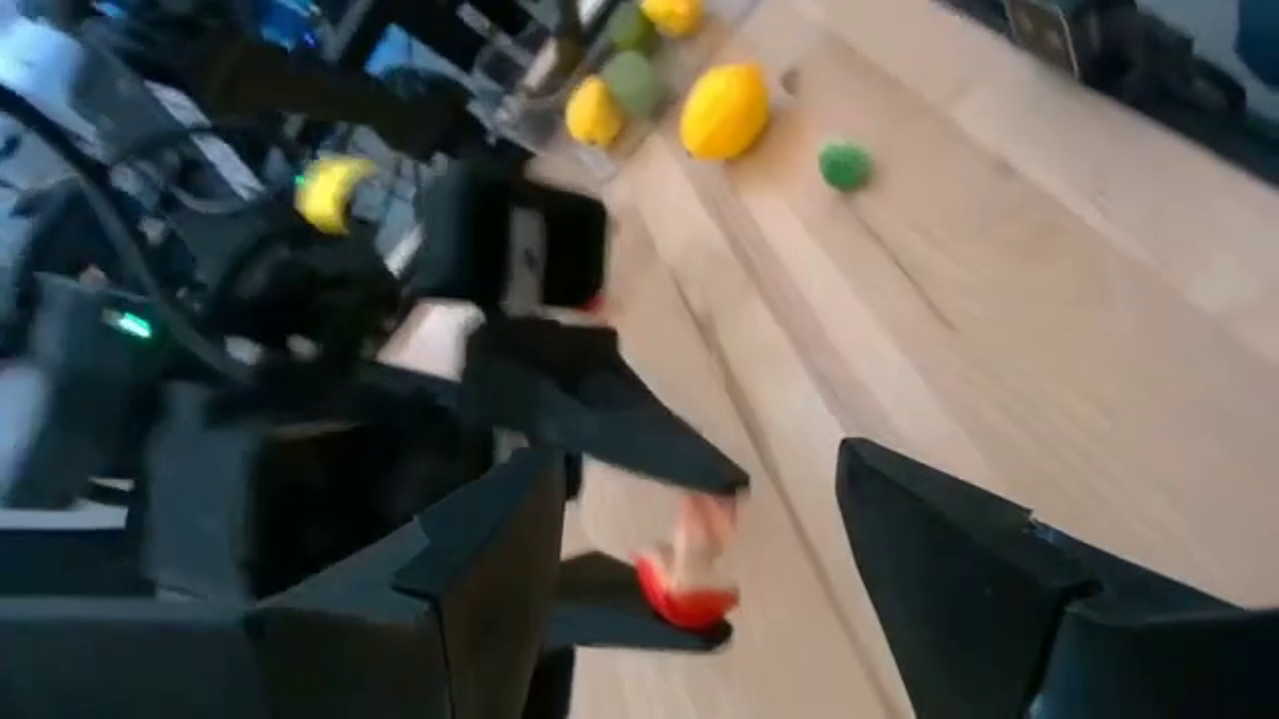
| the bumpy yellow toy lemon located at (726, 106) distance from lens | 43.1 centimetres |
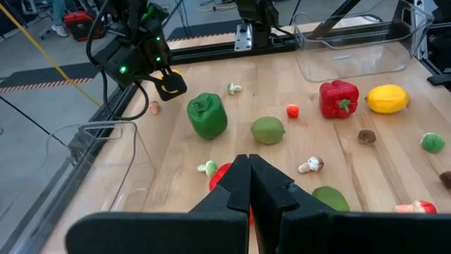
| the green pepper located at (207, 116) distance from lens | 42.1 centimetres |
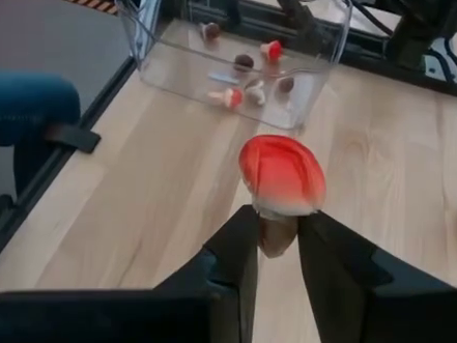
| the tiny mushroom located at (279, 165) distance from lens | 9.2 centimetres |
